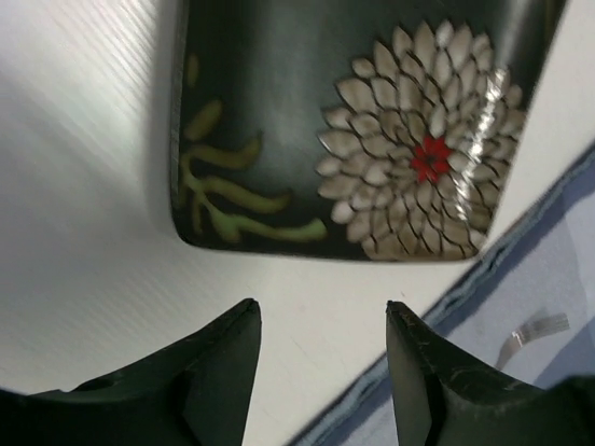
Would the cloth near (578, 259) remain out ahead of the end effector after it moves 9.8 centimetres forward? Reply YES or NO.
YES.
The gripper must shift which way to line up with the cloth, left or right?
Right, that's it.
